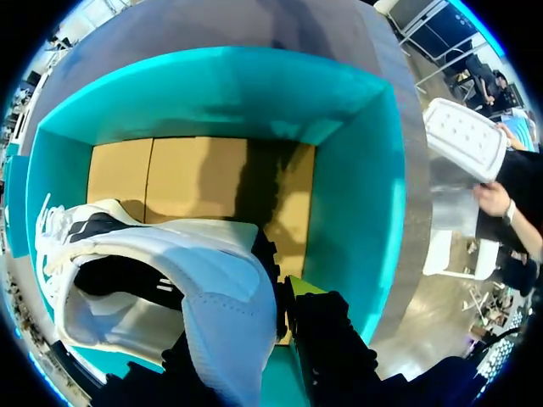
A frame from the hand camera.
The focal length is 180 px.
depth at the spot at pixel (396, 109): 0.073 m
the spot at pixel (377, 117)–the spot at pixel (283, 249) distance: 0.168 m
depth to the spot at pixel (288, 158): 0.204 m
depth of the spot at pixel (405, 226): 0.228 m
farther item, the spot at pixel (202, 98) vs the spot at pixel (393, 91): the spot at pixel (202, 98)
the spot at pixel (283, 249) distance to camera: 0.206 m
